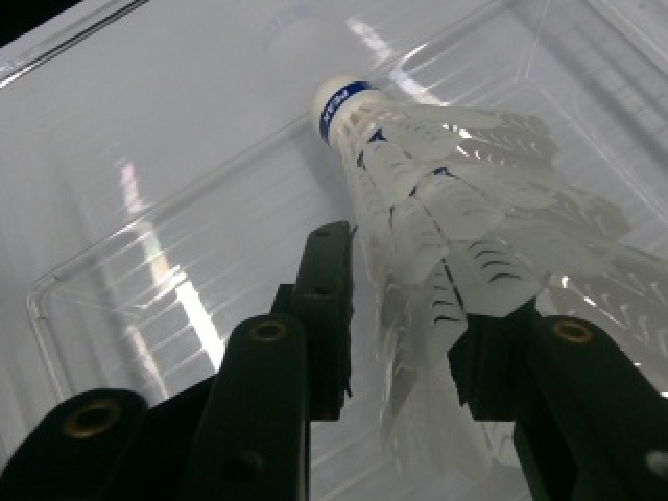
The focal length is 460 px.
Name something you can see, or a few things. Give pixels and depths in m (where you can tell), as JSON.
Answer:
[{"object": "blue band", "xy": [339, 99]}, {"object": "ribbed bin floor", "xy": [126, 209], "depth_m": 0.190}]

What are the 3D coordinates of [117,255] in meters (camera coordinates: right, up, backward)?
(-0.085, -0.002, -0.184)

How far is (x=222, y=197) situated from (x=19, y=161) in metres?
0.100

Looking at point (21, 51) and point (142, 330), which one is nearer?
point (142, 330)

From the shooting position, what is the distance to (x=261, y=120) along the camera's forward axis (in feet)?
0.619

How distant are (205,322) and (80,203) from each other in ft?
0.261

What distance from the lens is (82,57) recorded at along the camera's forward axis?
21.8 centimetres

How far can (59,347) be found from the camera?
0.178 metres

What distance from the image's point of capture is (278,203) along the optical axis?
176 mm

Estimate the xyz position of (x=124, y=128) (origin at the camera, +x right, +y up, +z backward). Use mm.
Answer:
(-91, 53, -202)

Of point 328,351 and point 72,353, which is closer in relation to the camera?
point 328,351

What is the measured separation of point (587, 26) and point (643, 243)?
9.0cm

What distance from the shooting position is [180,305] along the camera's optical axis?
172 mm

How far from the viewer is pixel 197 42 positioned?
0.679ft

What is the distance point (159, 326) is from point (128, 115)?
0.096m

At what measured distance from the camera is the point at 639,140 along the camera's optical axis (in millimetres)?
156

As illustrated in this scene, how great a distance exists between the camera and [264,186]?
7.06 inches

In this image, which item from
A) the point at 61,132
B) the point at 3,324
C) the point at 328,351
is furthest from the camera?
the point at 61,132
